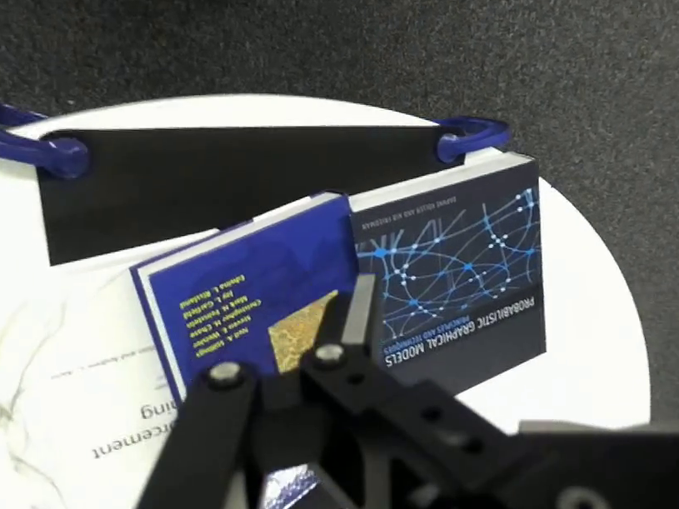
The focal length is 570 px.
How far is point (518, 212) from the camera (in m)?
0.584
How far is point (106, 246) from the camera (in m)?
0.452
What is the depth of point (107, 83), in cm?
104.6
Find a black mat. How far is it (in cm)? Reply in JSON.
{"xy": [240, 174], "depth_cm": 48.6}
